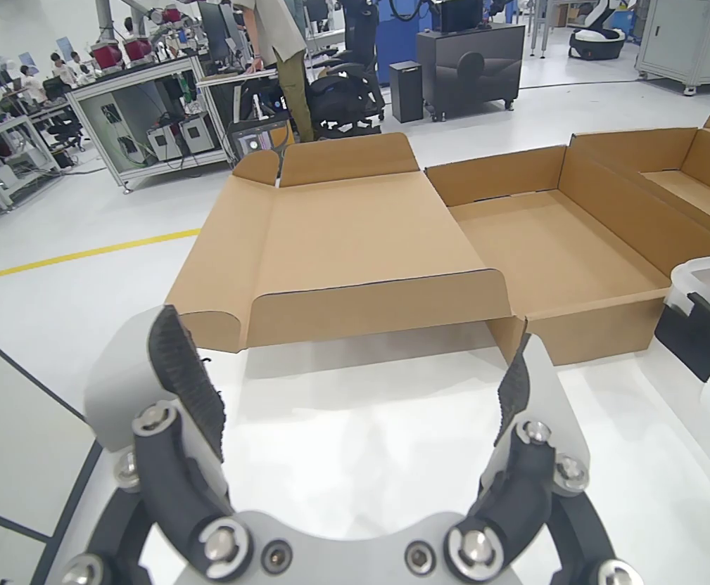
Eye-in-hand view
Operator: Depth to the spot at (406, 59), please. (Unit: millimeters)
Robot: 4050
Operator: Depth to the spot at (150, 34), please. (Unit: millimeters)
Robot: 3130
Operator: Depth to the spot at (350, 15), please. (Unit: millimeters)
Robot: 2677
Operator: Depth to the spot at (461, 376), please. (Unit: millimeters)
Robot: 293
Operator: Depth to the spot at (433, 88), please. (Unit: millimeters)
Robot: 3100
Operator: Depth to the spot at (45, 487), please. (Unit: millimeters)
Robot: 894
